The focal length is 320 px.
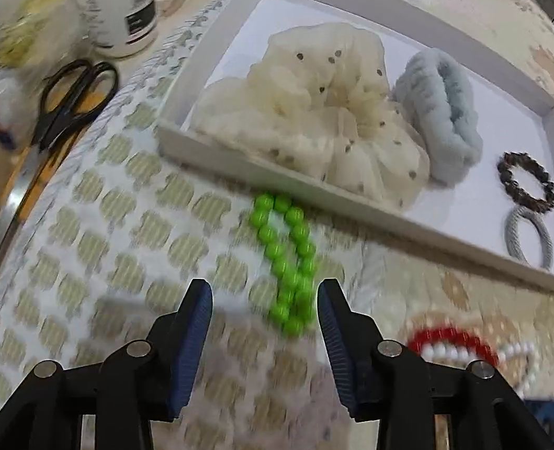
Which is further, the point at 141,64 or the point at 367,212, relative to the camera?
the point at 141,64

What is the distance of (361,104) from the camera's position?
16.3 cm

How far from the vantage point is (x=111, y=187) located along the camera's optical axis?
0.16 m

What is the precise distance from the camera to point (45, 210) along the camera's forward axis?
5.68 inches

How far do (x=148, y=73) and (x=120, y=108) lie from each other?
0.03 metres

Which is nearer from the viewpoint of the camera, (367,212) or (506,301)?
(367,212)

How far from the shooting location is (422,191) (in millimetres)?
189

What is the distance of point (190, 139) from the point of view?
0.469 feet

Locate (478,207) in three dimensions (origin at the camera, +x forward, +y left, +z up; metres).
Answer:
(0.195, -0.142, 0.010)

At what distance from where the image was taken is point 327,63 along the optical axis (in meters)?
0.16

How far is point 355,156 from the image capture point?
0.15 metres

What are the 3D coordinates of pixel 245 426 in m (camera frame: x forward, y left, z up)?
(0.134, 0.014, -0.098)

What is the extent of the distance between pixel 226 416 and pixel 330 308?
0.08 m

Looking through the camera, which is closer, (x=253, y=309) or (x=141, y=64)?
(x=253, y=309)

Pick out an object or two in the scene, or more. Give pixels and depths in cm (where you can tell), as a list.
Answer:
- green bead bracelet (285,268)
- blue scrunchie (444,116): 16.0 cm
- white tray (381,215): 15.2 cm
- cream scrunchie (318,116): 15.7 cm
- quilted table (99,231): 14.8 cm

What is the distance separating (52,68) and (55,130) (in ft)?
0.18

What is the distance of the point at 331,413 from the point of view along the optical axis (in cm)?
14.3

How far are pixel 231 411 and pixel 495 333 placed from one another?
0.17 m
